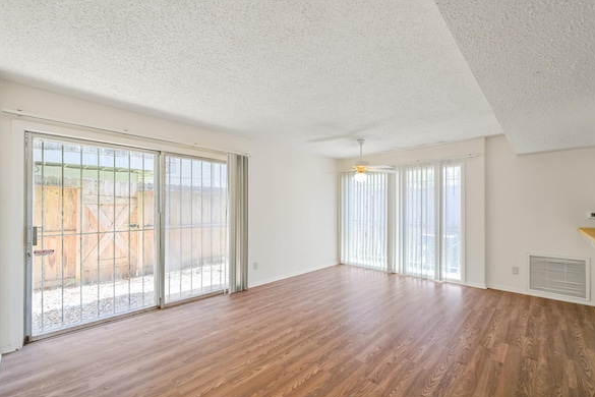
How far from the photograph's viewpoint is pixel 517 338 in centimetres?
295

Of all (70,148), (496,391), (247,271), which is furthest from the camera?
(247,271)

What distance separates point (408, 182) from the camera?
5652 mm

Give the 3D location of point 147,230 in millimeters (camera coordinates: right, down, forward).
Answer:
(-2056, 444, 3766)

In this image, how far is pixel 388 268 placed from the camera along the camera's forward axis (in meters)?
5.90

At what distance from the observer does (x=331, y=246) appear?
264 inches

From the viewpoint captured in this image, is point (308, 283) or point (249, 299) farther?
point (308, 283)

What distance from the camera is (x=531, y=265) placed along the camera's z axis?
4.46 metres

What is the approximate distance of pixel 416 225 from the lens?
5.53 metres

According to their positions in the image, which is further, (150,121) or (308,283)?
(308,283)

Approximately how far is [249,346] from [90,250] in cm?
223

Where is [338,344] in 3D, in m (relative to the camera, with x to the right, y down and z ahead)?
(0.41, 1.50, 2.83)

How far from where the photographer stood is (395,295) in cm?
435

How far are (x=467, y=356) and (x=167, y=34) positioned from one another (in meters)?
3.66

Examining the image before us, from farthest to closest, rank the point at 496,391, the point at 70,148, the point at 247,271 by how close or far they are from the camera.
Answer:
1. the point at 247,271
2. the point at 70,148
3. the point at 496,391

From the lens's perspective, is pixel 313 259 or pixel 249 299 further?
pixel 313 259

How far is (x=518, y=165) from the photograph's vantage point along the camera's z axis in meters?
4.62

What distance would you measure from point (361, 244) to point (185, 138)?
14.3 feet

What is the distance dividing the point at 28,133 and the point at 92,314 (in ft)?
6.99

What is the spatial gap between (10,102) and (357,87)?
3.39m

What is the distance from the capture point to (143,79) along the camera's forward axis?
104 inches

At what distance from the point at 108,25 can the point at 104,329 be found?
311 centimetres

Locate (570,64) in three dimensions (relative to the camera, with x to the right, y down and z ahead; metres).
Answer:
(1.72, -0.84, 1.82)
